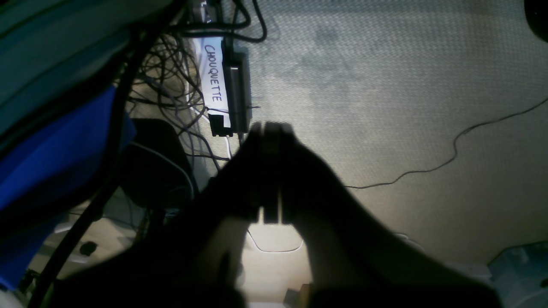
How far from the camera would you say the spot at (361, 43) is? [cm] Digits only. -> 44.0
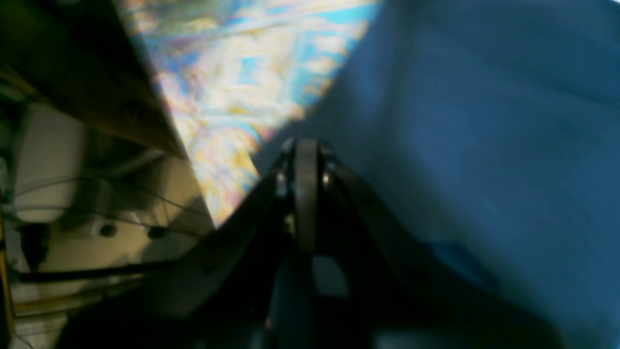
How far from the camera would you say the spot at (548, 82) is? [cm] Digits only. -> 13.6
